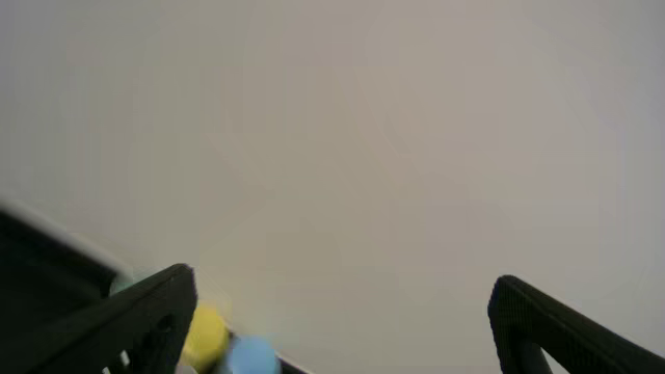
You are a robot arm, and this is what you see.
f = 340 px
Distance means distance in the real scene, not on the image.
Operator: Quick check: how far is the spot at x=606, y=179 from the spot at x=314, y=248? Round it. Tell me briefly.
Robot: Best guess: 0.38 m.
Operator: From where this photo was taken, how far away is the yellow cup? Round it. Tell me briefly. It may not be in the frame, in which case answer 'null'.
Robot: Maybe 0.44 m.
Operator: Give the pixel coordinates of a blue cup. It may not be in the frame, in which case answer 'null'.
Robot: x=249, y=357
Operator: Roughly how far is the spot at x=190, y=116 from the spot at x=423, y=244 in the actual scene? Round it. Tell me briefly.
Robot: approx 0.33 m
